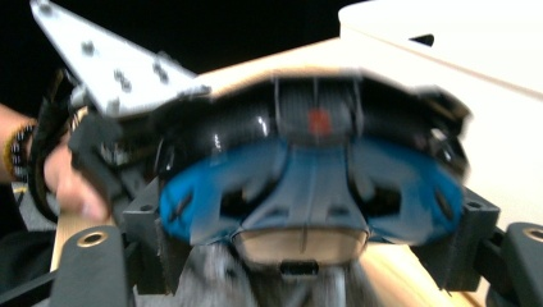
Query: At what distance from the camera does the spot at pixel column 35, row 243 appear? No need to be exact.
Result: 31 cm
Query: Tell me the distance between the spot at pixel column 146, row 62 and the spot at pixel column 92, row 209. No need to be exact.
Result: 9 cm
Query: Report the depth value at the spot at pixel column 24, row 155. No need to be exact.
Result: 22 cm
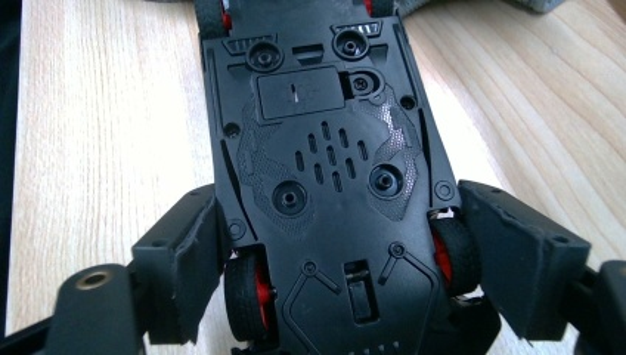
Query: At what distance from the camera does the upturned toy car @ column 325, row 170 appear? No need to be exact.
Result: 8 cm
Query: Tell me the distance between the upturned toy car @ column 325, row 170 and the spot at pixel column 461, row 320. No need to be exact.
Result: 5 cm
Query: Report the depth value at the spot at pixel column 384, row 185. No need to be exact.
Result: 8 cm
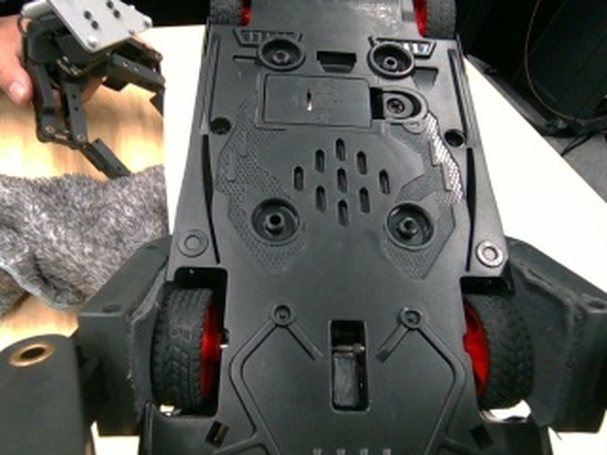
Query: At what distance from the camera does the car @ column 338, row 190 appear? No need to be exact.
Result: 8 cm
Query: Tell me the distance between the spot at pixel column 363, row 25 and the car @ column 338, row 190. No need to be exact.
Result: 5 cm
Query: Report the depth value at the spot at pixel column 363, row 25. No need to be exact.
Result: 11 cm
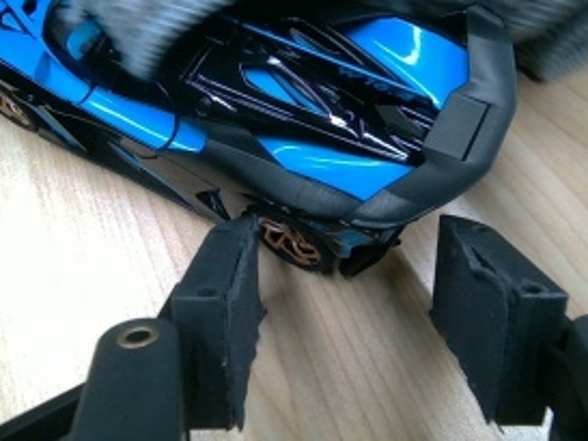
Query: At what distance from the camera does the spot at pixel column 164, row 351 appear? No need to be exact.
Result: 6 cm
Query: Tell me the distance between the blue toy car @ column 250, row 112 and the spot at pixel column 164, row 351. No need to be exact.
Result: 5 cm
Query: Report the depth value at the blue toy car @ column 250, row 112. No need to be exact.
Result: 9 cm
